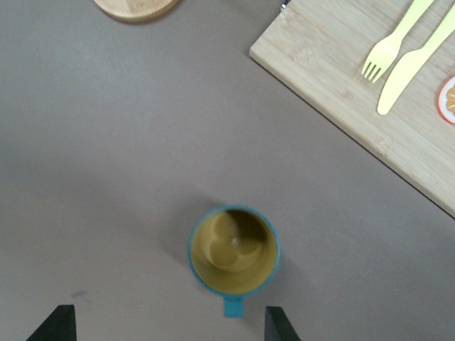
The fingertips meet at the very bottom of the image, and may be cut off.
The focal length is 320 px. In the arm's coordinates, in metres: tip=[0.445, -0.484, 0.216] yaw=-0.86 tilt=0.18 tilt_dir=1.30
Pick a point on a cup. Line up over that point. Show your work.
Cup: at (233, 244)
Going straight down, the gripper lands at: (202, 266)
Error right in the picture ≈ 0.038 m
Error up in the picture ≈ 0.024 m
Picture right, in the arm's axes = (cos(yaw), sin(yaw)) = (cos(-0.86), sin(-0.86)) = (0.652, -0.758)
Picture up, in the arm's axes = (-sin(yaw), cos(yaw)) = (0.758, 0.652)
Move = error right × picture right + error up × picture up = 0.038 × (0.652, -0.758) + 0.024 × (0.758, 0.652) = (0.043, -0.013) m
Goal = tip + move = (0.445, -0.484) + (0.043, -0.013) = (0.488, -0.497) m
Length of the move = √(0.043² + (-0.013)²) = 0.045 m
Lined up already (within 0.02 m)? 0.045 ≥ 0.02, so no
